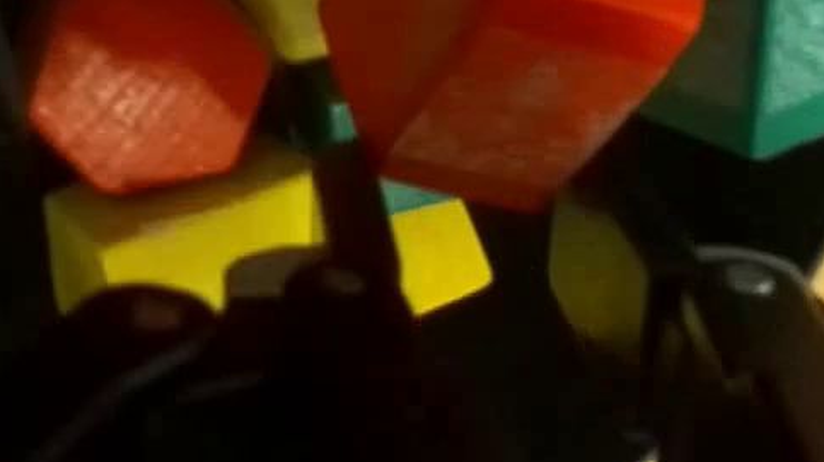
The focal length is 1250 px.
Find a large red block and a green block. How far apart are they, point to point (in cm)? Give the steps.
Large red block: at (147, 87), depth ≈ 19.1 cm
Green block: at (770, 87), depth ≈ 17.2 cm
Offset across the image ≈ 8.7 cm
Depth offset = 19.1 - 17.2 = 1.9 cm
Straight-line distance = √(offset across the image² + depth offset²) = √(8.7² + 1.9²) = 8.9 cm
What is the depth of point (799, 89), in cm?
17.3
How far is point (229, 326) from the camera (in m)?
0.127
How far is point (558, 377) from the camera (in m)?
0.217
